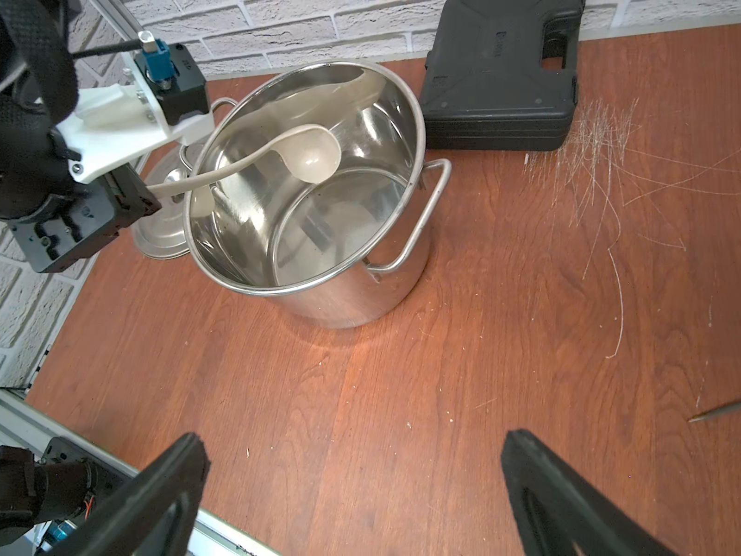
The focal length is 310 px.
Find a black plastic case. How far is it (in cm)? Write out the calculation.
Position in the image: (499, 72)
Endpoints: (426, 73), (577, 76)
Span in the image = √((577 − 426)² + (76 − 73)²) = 151 px
Actual span ≈ 18.5 cm
Distance = focal length × actual span ÷ span in the image = 310 × 18.5 ÷ 151 = 38.0 cm
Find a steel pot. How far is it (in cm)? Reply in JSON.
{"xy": [417, 145], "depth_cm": 27.6}
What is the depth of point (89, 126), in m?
0.186
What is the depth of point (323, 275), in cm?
25.7
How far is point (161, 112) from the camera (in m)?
0.193
